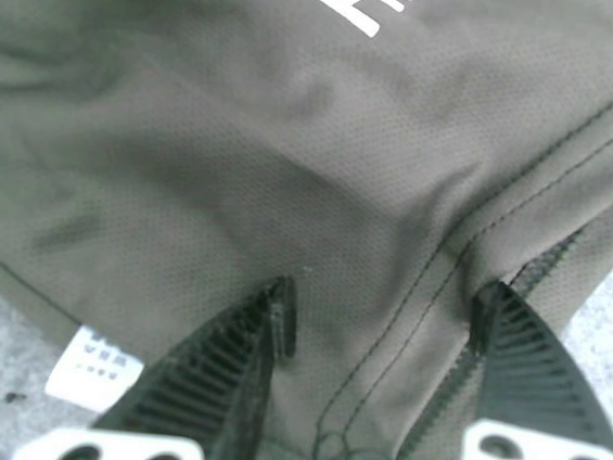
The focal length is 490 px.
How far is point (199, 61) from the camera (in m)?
0.137
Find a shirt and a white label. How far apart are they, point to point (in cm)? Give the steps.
Shirt: at (271, 135), depth ≈ 13.2 cm
White label: at (92, 360), depth ≈ 13.6 cm
Difference in the image plane ≈ 8.0 cm
Depth difference = 13.6 - 13.2 = 0.4 cm
Total distance = √(difference in the image plane² + depth difference²) = √(8.0² + 0.4²) = 8.0 cm
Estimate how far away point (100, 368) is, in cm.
13.5
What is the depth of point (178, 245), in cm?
13.8
